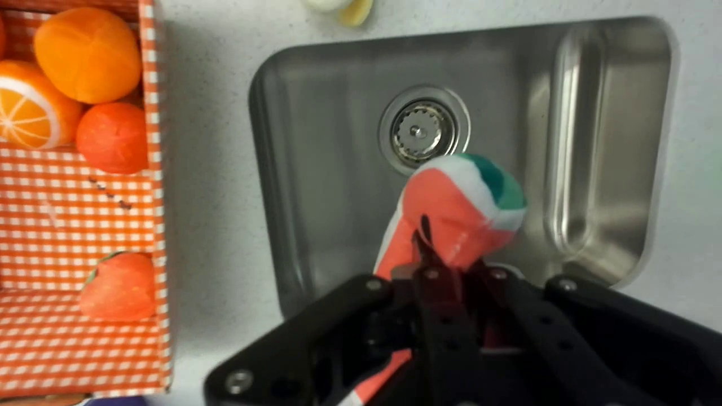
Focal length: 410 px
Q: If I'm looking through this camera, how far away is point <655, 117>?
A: 39.4cm
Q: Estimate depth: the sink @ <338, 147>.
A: 46.5cm
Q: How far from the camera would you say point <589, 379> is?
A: 7.6cm
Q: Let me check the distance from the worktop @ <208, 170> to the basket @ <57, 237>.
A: 12.7cm
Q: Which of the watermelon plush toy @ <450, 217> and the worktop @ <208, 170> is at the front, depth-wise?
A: the watermelon plush toy
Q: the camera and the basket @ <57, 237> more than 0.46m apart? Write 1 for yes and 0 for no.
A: 0
